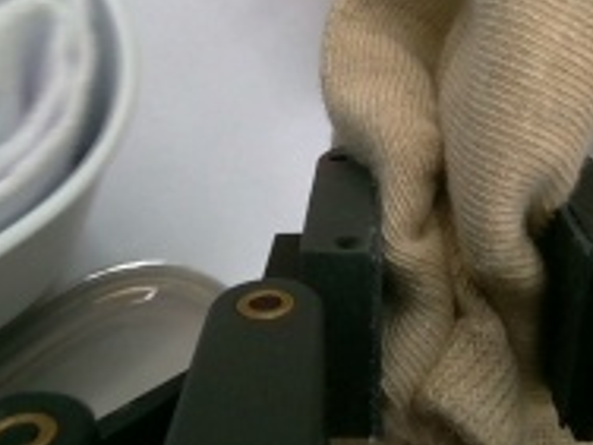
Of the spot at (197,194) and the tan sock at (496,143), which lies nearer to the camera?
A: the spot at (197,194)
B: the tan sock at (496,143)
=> B
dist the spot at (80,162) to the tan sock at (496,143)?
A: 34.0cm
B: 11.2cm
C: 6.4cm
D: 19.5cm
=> C
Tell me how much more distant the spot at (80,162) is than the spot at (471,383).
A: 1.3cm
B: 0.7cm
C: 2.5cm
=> C
